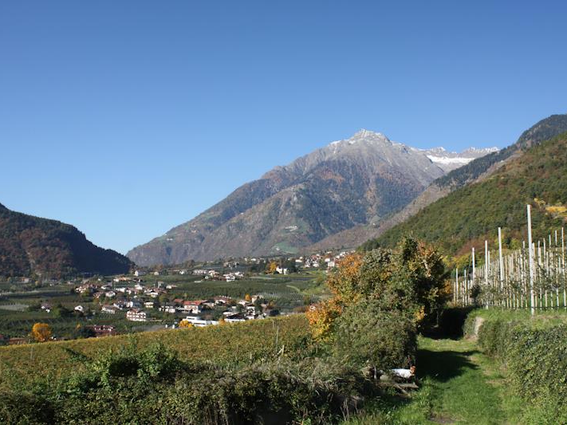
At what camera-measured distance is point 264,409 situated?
410 inches

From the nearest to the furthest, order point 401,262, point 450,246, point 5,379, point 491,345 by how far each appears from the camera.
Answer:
point 5,379 < point 491,345 < point 401,262 < point 450,246

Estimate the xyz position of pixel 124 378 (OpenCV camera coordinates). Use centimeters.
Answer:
(-293, 305, 961)

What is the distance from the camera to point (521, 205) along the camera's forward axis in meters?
64.8

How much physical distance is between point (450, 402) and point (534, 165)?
244 feet

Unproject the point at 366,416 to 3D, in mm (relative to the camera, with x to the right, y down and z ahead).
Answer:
(1646, 4051, 10315)

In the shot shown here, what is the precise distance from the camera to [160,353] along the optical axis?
10.3m

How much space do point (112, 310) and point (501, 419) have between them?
246 feet

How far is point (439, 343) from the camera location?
26351 mm

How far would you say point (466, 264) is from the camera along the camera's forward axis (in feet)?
193

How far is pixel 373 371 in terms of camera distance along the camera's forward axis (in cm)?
1514

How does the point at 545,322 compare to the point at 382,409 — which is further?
the point at 545,322

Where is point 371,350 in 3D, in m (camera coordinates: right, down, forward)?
(2.61, 4.10, 15.45)

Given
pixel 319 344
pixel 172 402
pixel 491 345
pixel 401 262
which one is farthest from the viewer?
pixel 401 262

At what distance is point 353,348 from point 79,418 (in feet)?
30.1

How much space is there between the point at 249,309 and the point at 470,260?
3279 cm

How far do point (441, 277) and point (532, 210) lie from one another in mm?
29316

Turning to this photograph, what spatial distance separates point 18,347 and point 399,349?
21962 mm

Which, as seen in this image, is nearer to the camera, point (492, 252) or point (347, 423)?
point (347, 423)

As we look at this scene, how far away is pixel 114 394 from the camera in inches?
360

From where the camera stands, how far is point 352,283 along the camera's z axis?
29.9 m

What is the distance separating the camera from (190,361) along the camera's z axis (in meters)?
12.2

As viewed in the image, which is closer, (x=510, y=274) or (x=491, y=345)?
(x=491, y=345)
